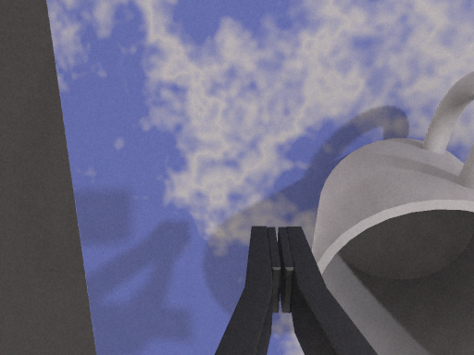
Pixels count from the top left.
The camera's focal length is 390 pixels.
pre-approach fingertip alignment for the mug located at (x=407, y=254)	right: 3.2 in / down: 2.3 in
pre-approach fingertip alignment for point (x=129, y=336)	left: 3.7 in / down: 6.1 in
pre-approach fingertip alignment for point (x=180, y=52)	left: 1.8 in / up: 1.8 in
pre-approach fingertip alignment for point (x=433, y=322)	right: 3.1 in / down: 2.6 in
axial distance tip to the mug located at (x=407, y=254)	3.3 in
